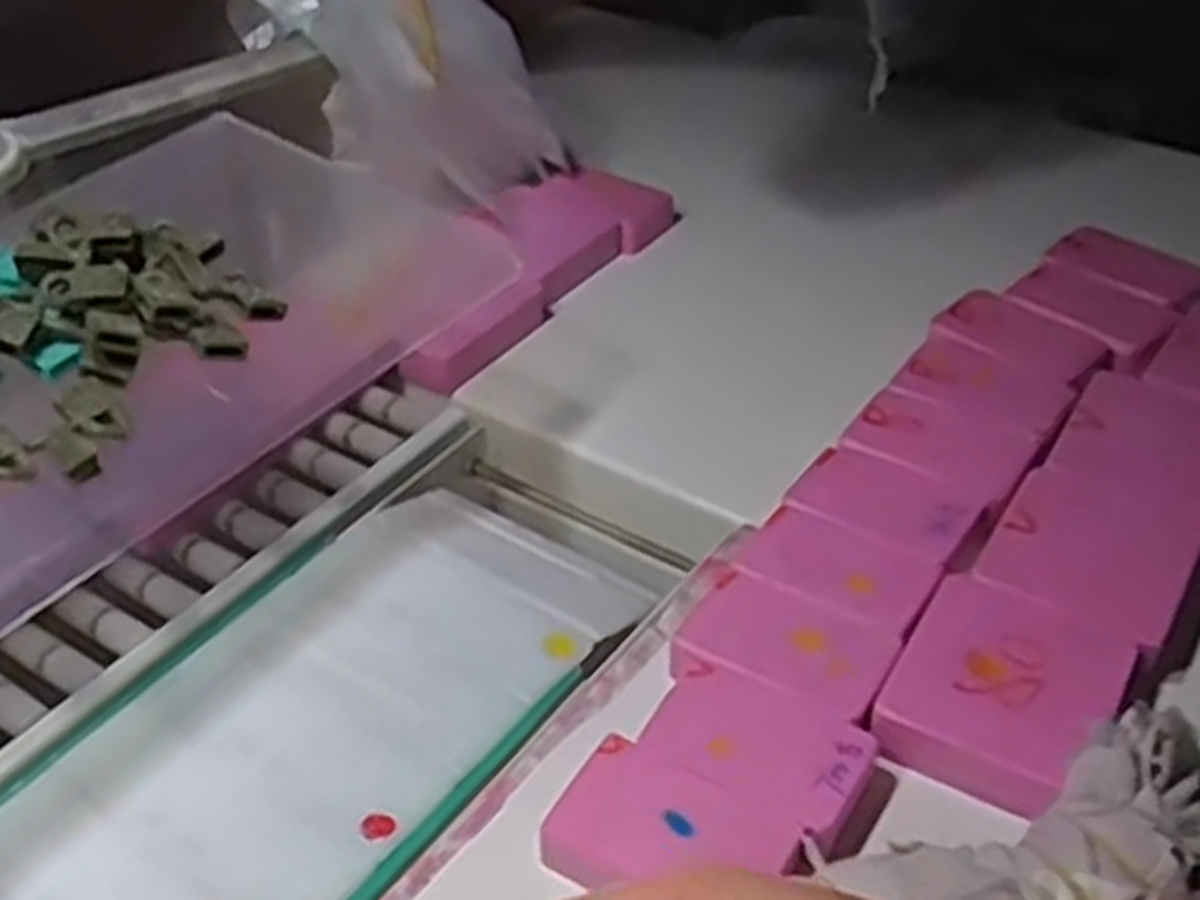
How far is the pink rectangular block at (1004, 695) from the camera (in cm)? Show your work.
Edges: (914, 628), (1113, 716)
Real size ≈ 7.3 cm
Apparent size = sqrt((1113 - 914)^2 + (716 - 628)^2) = 218 px
Focal length ≈ 1300 px
Depth = focal length * real size / apparent size = 1300 * 7.3 / 218 = 43.5 cm
